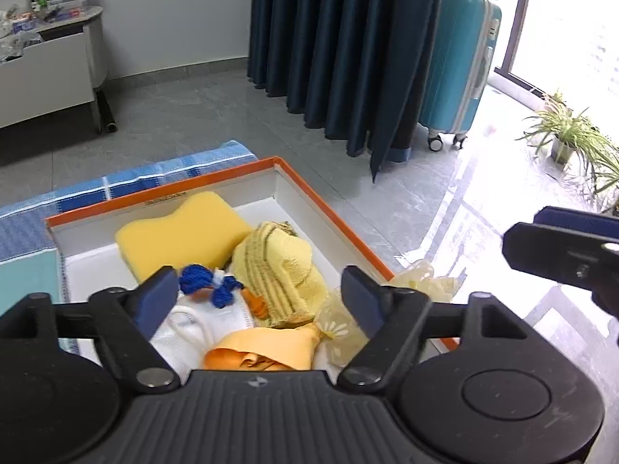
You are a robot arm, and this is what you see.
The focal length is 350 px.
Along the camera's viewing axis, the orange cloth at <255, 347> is 0.179 m out.
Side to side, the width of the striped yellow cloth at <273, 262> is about 0.049 m.
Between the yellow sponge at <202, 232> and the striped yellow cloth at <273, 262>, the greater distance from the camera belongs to the yellow sponge.
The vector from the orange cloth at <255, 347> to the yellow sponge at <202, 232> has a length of 0.123 m.
